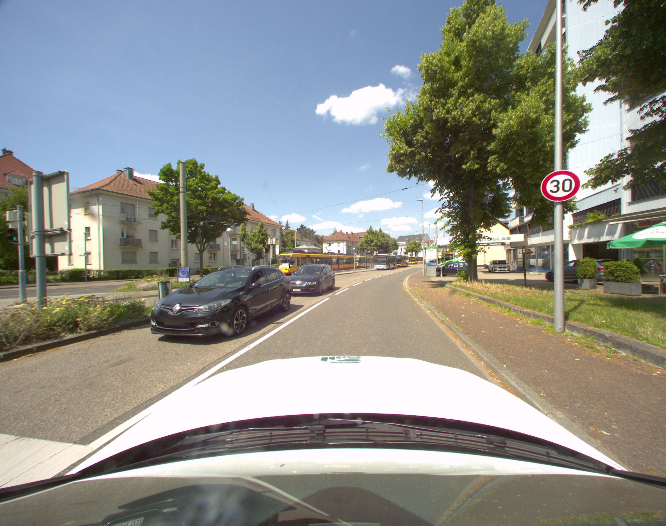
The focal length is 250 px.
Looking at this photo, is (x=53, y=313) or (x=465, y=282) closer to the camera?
(x=53, y=313)

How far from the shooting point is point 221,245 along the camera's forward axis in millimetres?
43118

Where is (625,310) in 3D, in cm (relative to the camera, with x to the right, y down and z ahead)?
(688, 115, 597)

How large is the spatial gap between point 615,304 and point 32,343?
42.9ft

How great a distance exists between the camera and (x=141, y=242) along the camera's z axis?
1245 inches

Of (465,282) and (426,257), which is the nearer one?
(465,282)

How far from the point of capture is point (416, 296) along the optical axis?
1079 centimetres

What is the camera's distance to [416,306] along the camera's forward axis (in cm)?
873

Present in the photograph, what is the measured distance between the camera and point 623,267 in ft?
32.2

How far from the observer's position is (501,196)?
15061 millimetres

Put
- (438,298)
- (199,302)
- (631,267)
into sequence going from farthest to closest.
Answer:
(631,267) > (438,298) > (199,302)

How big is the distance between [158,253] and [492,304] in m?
38.8

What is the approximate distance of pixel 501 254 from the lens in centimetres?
5339

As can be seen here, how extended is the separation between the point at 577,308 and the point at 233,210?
26426 mm

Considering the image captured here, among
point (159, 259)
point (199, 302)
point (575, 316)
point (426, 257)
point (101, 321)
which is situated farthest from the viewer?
point (159, 259)

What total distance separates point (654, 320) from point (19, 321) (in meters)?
11.8

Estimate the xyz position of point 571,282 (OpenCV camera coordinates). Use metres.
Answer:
(14.18, 1.28, 15.11)

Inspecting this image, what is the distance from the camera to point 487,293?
9.30 metres

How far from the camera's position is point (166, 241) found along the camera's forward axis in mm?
34431

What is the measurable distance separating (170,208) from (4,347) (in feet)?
73.5

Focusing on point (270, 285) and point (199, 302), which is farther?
point (270, 285)

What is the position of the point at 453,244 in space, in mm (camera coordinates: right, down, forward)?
(6119, -871, 13173)

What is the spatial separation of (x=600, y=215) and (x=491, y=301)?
15.7 metres
